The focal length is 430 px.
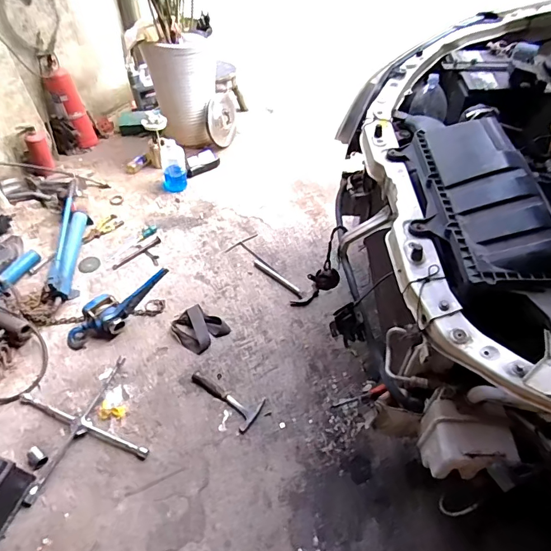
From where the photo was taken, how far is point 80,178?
225.9cm

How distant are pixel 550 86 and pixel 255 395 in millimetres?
1401

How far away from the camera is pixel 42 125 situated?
2.23m

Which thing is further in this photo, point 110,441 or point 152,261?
point 152,261

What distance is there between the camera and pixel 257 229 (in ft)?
6.94

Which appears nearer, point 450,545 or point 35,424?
point 450,545

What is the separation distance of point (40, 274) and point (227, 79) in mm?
1484

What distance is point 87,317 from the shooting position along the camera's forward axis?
1.66 meters

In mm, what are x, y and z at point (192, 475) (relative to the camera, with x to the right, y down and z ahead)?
(-267, 646, 1391)

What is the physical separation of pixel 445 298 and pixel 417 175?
34.7 centimetres

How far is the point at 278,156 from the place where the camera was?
8.137 feet

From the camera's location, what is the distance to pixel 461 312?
797 mm

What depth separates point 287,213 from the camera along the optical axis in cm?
218.6

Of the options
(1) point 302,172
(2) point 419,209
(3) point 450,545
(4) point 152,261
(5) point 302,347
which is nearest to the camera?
(2) point 419,209

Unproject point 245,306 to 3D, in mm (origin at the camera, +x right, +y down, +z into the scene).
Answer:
(-127, 130, 1817)

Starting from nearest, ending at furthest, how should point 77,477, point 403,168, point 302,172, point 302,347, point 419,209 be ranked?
point 419,209, point 403,168, point 77,477, point 302,347, point 302,172

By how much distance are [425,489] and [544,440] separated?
2.098 ft

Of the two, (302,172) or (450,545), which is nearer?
(450,545)

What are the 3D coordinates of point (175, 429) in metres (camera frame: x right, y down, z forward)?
(-0.346, 0.533, 1.493)

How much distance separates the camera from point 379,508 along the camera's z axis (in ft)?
4.31

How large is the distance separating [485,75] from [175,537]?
1.60 m

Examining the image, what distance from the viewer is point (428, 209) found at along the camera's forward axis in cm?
94.0

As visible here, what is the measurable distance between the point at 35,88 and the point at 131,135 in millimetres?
535
